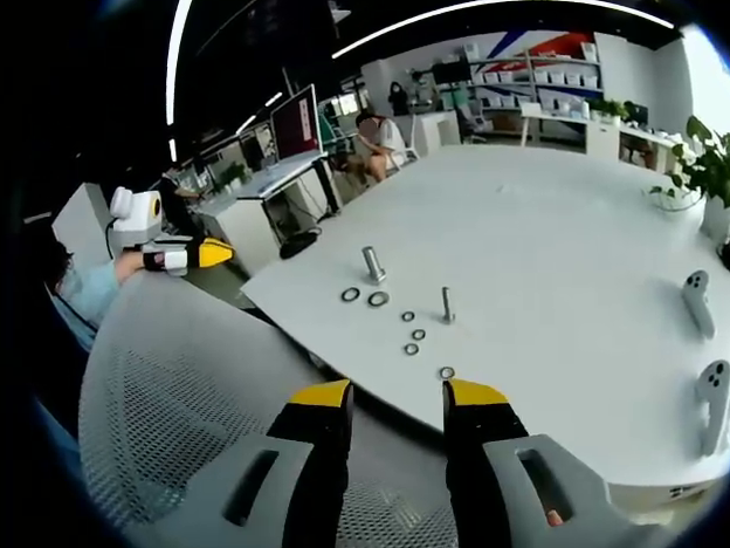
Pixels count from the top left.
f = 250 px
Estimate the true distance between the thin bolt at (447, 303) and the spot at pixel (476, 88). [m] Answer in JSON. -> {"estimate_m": 4.846}
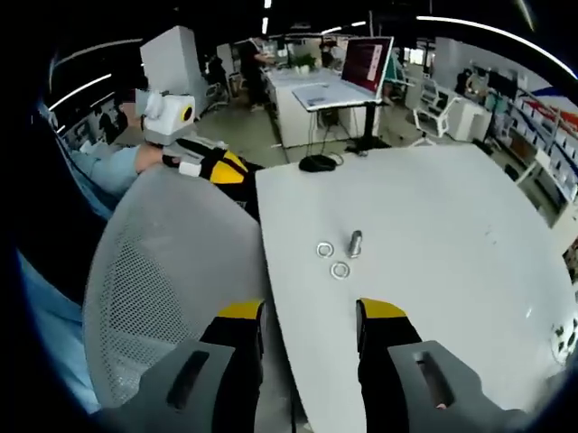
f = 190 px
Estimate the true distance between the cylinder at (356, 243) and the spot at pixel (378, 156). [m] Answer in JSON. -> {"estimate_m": 0.406}
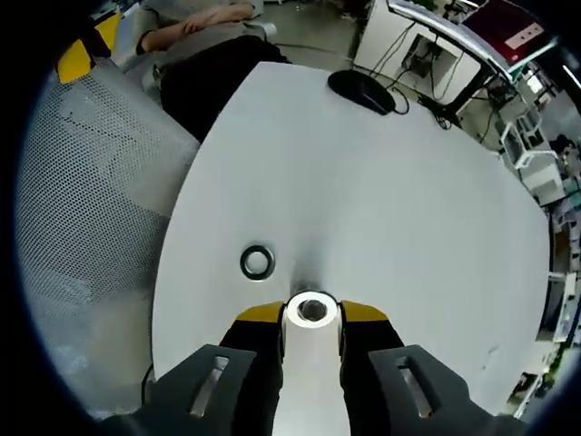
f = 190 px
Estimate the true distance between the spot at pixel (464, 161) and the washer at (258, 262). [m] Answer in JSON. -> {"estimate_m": 0.381}
